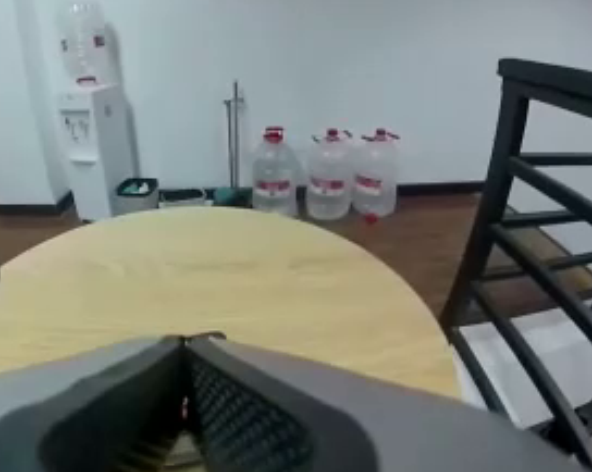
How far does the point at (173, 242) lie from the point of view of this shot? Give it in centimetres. 48.2 cm
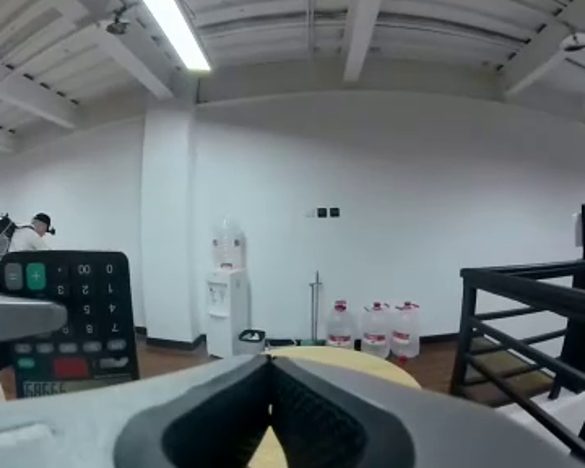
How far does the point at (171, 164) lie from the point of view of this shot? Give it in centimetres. 209.4 cm
